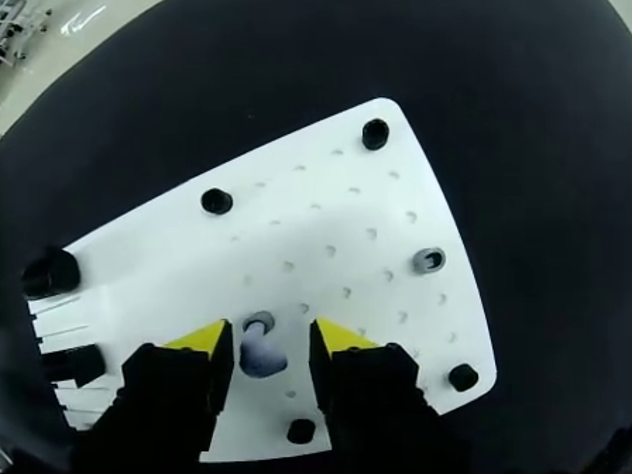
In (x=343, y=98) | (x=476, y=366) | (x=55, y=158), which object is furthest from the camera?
(x=55, y=158)

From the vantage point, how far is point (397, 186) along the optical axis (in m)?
0.13

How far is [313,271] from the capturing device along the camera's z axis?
5.30 inches

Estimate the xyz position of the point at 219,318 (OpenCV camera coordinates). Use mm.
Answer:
(-46, 40, 137)

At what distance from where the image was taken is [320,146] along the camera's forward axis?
14.0cm

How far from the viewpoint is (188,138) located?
0.499 feet

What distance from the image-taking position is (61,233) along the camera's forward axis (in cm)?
16.0

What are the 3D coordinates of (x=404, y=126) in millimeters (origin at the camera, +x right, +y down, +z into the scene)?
(45, -53, 136)

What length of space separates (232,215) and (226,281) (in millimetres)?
33

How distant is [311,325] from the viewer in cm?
12.3

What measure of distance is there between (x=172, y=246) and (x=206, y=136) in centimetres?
6.4

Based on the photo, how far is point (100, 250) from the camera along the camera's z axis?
0.15 metres

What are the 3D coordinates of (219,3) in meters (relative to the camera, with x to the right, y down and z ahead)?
(-0.066, -0.172, 0.161)

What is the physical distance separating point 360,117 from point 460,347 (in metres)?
0.12

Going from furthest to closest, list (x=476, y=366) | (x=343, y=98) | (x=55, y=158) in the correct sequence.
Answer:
1. (x=55, y=158)
2. (x=343, y=98)
3. (x=476, y=366)

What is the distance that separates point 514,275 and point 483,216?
0.115ft

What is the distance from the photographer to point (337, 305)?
0.13 metres

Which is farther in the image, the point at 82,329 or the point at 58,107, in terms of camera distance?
the point at 58,107

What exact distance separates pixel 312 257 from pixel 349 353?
0.05 m

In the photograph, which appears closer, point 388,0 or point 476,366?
point 476,366

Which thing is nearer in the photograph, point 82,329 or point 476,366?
point 476,366

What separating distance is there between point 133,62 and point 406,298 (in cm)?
24.1

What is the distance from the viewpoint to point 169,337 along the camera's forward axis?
0.14 meters
